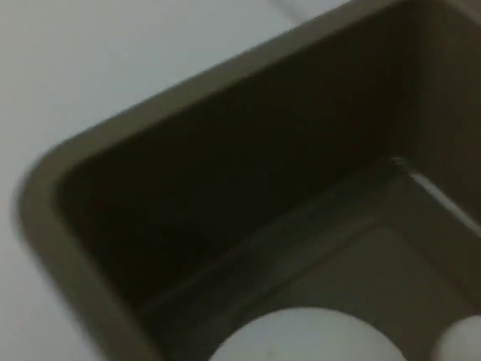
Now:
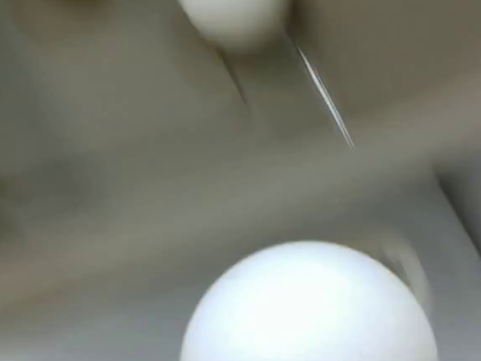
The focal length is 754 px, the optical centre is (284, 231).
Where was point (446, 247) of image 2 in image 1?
out of view
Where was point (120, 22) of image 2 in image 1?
out of view
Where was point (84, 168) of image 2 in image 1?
out of view
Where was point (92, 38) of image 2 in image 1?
out of view
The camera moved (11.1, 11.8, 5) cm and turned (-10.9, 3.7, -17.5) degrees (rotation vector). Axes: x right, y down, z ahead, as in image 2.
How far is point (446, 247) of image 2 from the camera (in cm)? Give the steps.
In image 1: out of view, so can't triangulate
Estimated depth ≈ 29.5 cm
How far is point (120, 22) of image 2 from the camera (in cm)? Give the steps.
In image 1: out of view, so can't triangulate
Estimated depth ≈ 29.1 cm
